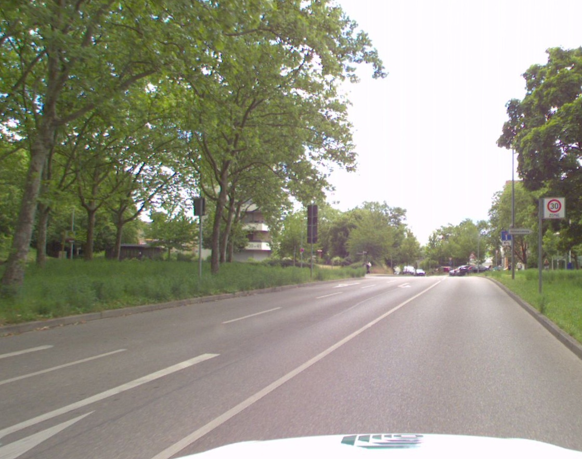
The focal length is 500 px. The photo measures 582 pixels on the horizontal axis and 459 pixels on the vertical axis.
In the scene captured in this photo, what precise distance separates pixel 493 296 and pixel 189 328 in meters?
10.4

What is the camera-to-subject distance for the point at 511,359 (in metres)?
6.57

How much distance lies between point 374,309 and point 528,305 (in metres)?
3.87

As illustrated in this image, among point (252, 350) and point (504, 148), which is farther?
point (504, 148)

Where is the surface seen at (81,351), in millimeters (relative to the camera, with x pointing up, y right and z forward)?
(-1816, -3018, 8128)

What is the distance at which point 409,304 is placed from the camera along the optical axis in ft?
45.3

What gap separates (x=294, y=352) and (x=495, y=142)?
16173 millimetres

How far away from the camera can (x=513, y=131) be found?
19754 millimetres

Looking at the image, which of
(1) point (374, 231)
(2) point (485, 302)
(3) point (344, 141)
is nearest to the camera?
(2) point (485, 302)

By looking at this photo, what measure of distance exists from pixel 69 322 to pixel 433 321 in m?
7.52

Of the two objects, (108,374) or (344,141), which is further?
(344,141)

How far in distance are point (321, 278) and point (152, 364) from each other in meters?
19.8

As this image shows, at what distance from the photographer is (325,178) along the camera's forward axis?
2186 centimetres

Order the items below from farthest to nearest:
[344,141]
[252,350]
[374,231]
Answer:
[374,231]
[344,141]
[252,350]

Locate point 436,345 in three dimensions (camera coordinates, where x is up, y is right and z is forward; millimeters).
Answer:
(-1818, 2320, 7668)

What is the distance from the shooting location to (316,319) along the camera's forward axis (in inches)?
441

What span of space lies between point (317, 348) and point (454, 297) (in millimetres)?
9150

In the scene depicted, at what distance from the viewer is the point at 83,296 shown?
12.3 m

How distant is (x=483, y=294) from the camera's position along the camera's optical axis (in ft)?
54.6

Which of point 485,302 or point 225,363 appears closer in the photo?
point 225,363

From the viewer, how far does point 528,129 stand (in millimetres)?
18421

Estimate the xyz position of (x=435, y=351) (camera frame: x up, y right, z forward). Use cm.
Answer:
(-182, 220, 730)

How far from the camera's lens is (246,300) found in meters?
16.2
